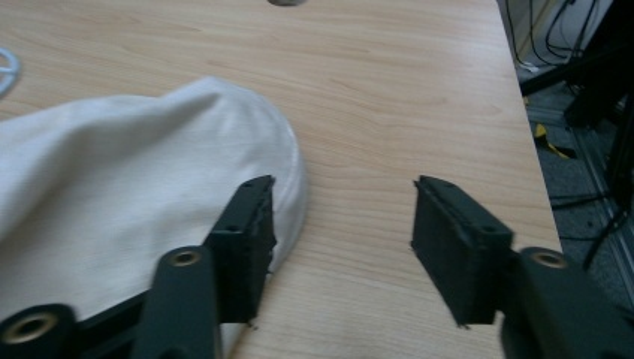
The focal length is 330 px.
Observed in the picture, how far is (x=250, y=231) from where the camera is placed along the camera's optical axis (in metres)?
0.074

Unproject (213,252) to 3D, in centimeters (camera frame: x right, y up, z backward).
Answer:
(-2.3, -1.6, -7.1)

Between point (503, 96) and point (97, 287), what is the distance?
317 millimetres

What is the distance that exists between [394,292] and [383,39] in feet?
0.862

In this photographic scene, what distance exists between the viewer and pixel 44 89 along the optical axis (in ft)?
0.884

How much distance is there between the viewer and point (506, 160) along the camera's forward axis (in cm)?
22.8

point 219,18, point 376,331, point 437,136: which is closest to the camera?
point 376,331

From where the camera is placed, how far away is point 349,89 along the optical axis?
0.911 feet

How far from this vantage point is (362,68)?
0.978 ft

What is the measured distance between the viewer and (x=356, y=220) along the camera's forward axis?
19.4 centimetres

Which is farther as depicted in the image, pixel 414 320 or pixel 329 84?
pixel 329 84

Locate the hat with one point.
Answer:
(135, 195)

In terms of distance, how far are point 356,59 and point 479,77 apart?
113mm

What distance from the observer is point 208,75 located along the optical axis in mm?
286

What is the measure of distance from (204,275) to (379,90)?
0.246 meters

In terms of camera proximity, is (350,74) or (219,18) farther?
(219,18)

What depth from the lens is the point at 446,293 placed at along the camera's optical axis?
80 millimetres

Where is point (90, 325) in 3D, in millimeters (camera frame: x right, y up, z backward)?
(-42, -27, -60)
